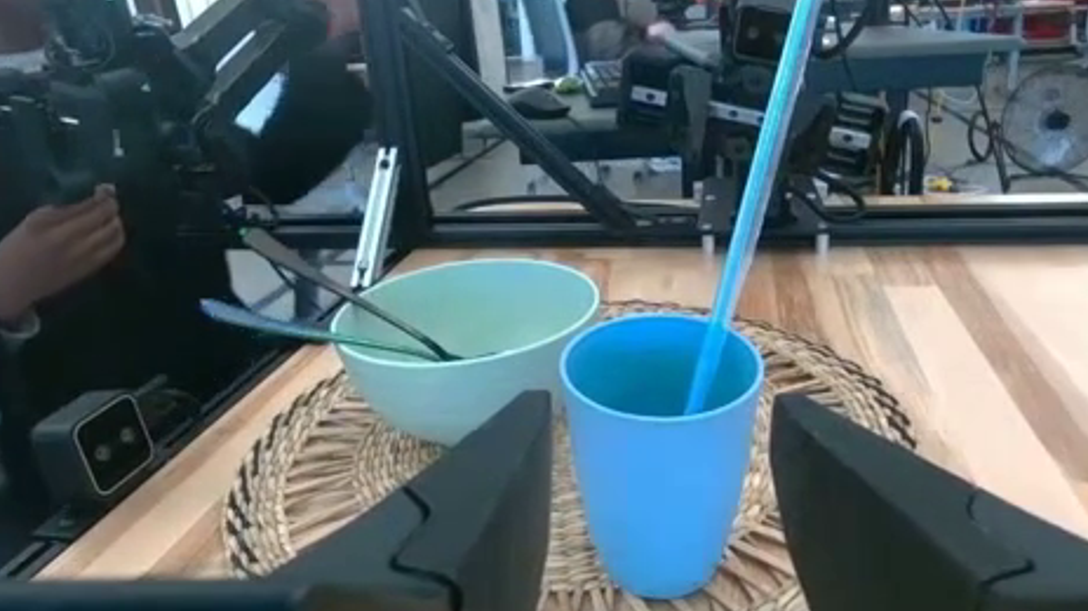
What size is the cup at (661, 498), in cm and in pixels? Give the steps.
Real span ~ 11.8 cm
Opposite edges: (661, 316), (661, 598)
Span in pixels = 598 - 316 = 282 px
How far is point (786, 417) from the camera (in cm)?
9.9
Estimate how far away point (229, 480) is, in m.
0.42
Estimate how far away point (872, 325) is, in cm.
56.5
